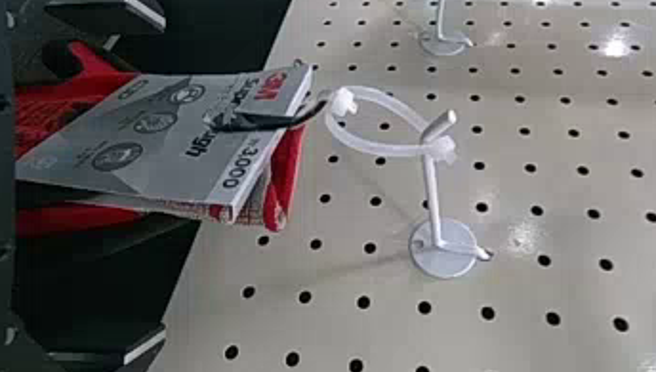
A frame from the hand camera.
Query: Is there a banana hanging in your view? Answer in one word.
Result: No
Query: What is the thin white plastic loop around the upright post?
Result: It is a plastic cable tie.
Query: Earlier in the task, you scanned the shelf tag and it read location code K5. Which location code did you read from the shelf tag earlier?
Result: Location code K5
Query: How far does the camera sit from pixel column 224, row 60 (inches)? No need to be exact.
Result: 18 inches.
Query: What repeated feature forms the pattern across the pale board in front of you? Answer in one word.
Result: Holes
